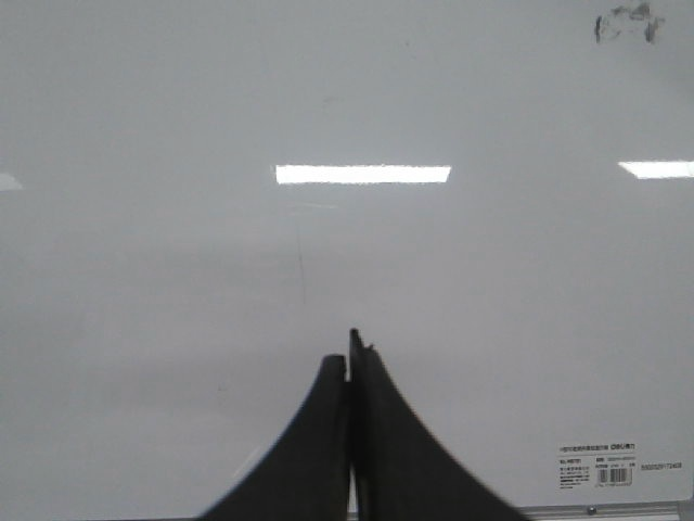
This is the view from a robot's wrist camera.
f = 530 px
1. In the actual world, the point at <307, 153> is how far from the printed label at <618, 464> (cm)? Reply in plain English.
Approximately 26.2 centimeters.
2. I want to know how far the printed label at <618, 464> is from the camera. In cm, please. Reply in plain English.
Around 32.3 centimeters.
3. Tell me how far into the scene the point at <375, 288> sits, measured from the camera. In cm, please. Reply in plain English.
Depth: 31.0 centimeters.
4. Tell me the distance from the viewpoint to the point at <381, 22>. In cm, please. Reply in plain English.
30.5 centimeters from the camera.
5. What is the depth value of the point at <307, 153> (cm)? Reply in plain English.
Its depth is about 30.6 centimeters.
